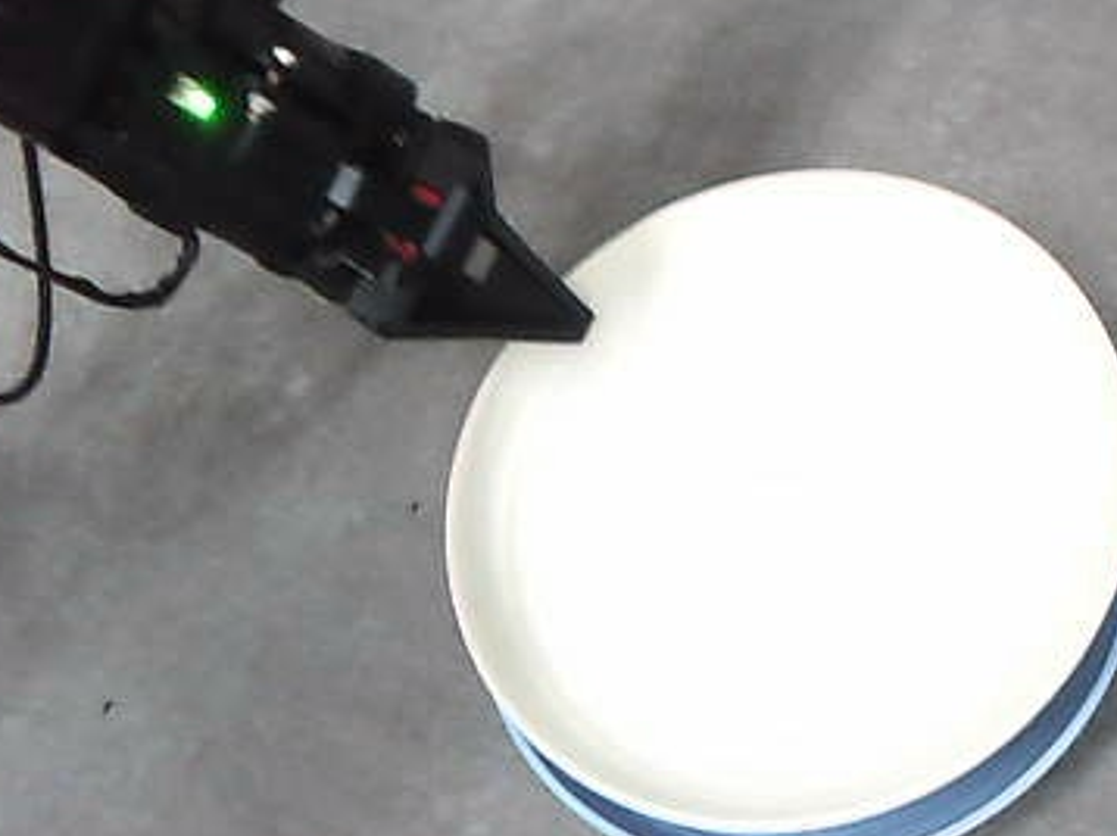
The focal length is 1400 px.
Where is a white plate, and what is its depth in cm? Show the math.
Pixel: (787, 538)
Edges: (564, 766), (1029, 240)
Size in the image = √((1029 - 564)² + (766 - 240)²) = 702 px
Physical size ≈ 19.5 cm
Distance = focal length · physical size / size in the image = 1400 · 19.5 / 702 = 38.9 cm
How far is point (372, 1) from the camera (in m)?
0.626
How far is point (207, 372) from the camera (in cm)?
53.7
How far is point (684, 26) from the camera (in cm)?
57.8
